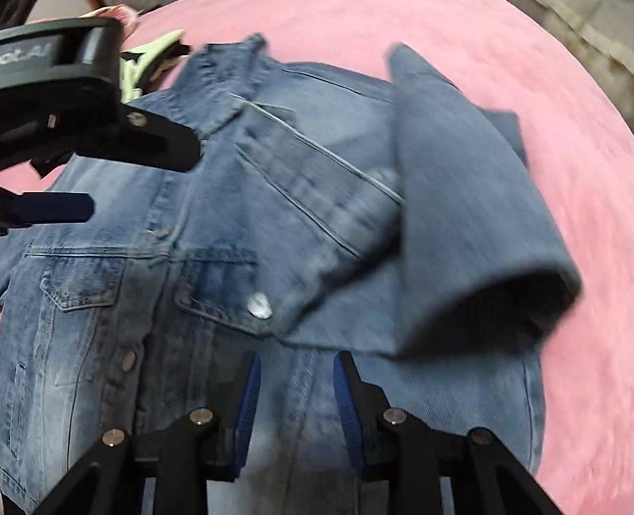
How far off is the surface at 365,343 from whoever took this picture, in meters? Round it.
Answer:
About 0.16m.
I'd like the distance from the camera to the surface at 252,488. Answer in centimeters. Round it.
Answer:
About 13cm from the camera.
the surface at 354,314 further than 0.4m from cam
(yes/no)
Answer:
No
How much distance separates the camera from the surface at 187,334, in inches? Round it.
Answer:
Roughly 7in from the viewpoint.
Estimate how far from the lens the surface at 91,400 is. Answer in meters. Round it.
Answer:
Around 0.16m.
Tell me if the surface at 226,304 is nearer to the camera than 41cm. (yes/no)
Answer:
Yes
